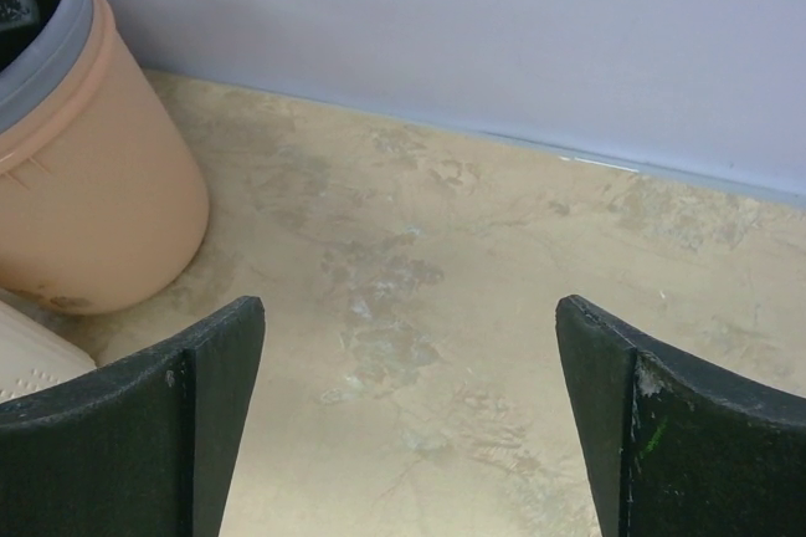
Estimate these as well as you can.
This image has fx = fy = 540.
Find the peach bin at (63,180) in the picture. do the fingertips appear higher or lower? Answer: lower
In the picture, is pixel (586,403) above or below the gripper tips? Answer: below
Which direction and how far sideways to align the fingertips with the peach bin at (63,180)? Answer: left by 234 mm
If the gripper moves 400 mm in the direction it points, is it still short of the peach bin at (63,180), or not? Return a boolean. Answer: false
